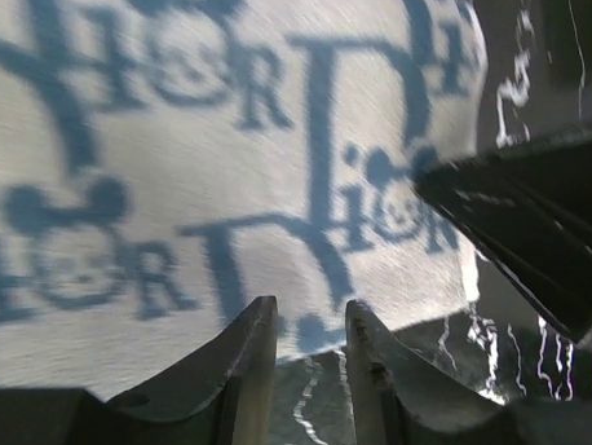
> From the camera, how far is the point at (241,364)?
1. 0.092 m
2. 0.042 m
1
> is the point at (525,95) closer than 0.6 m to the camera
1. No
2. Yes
2
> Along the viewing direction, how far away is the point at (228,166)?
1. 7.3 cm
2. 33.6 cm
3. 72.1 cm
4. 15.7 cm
4
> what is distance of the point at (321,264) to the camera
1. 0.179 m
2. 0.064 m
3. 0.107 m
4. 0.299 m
1
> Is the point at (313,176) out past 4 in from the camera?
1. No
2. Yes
2
